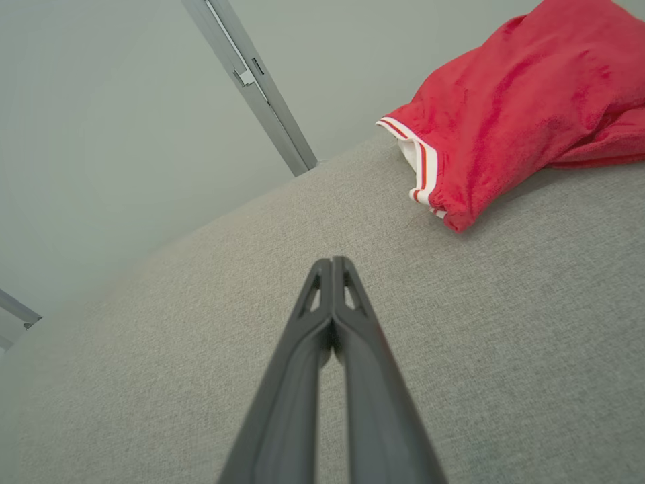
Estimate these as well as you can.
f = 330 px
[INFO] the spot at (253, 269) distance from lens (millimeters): 334
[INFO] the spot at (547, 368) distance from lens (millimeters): 163
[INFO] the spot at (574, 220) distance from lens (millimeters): 206
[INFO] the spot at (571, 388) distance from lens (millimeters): 154
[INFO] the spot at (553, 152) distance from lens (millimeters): 221
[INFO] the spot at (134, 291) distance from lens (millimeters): 451
